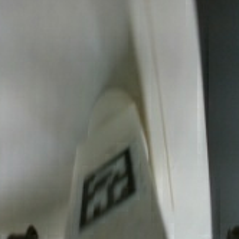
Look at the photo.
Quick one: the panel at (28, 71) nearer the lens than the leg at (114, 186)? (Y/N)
N.
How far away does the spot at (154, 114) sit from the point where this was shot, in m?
The depth is 0.114 m.
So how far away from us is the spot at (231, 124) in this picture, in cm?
That's 15.0 cm.
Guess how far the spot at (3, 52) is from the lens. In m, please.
Somewhere near 0.130 m.
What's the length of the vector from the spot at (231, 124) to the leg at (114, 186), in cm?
Around 10.3 cm.
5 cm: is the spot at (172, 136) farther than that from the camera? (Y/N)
Y.
